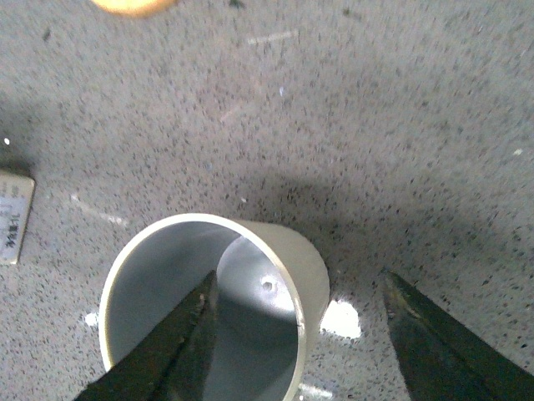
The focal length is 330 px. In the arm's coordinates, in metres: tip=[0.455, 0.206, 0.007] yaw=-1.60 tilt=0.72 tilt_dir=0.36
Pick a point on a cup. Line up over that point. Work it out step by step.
Cup: at (273, 284)
Going straight down, the gripper lands at: (300, 276)
Offset right in the picture: about -0.036 m
Offset up in the picture: about -0.013 m
Picture right, in the arm's axes = (cos(yaw), sin(yaw)) = (cos(-1.60), sin(-1.60)) = (-0.029, -1.000)
Picture up, in the arm's axes = (-sin(yaw), cos(yaw)) = (1.000, -0.029)
Move = offset right * picture right + offset up * picture up = -0.036 * (-0.029, -1.000) + (-0.013) * (1.000, -0.029) = (-0.012, 0.036) m
Target = tip + move = (0.455, 0.206) + (-0.012, 0.036) = (0.443, 0.242) m
Length of the move = sqrt((-0.012)^2 + 0.036^2) = 0.038 m
Already lined up (within 0.02 m)? 0.038 >= 0.02, so no
